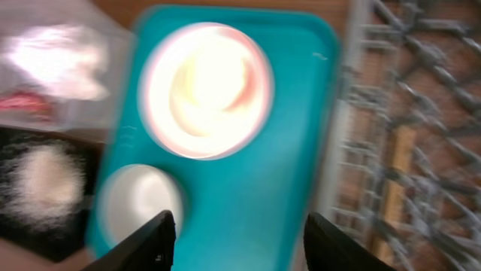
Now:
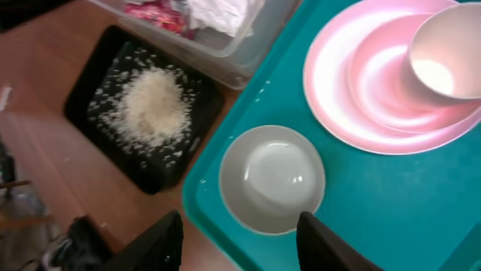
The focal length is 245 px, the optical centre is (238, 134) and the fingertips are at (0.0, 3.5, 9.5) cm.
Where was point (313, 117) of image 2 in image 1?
[162, 148]
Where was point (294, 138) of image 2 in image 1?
[150, 170]
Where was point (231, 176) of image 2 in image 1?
[120, 215]
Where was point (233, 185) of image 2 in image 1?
[123, 221]
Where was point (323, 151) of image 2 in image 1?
[184, 170]
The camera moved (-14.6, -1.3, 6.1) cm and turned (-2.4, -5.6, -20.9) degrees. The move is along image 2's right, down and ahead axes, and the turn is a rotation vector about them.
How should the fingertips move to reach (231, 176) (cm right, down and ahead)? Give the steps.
In image 1: (120, 215)
Lens distortion: small
Without the rotation = (120, 215) rotated by (2.4, 5.6, 20.9) degrees = (131, 160)
Parallax in x = 131 − 231 = -100 px
Pixels from centre = 131 − 238 = -107 px
Depth = (focal length × move right − pixels from centre × move ahead) / parallax = (245 × (-14.6) − (-107) × 6.1) / (-100) = (-3577 − (-652.7)) / (-100) = -2924.3 / (-100) = 29.2 cm
Right of the camera = (x − centre x) × depth / focal length = (231 − 238) × 29.2 / 245 = -0.8 cm
Down from the camera = (y − centre y) × depth / focal length = (176 − 134) × 29.2 / 245 = 5.0 cm
Offset = (right, down, depth) − fingertips = (-0.8, 5.0, 29.2) − (0.0, 3.5, 9.5) = (-0.8, 1.5, 19.7) cm
If I closed now, would that point be between the fingertips? no
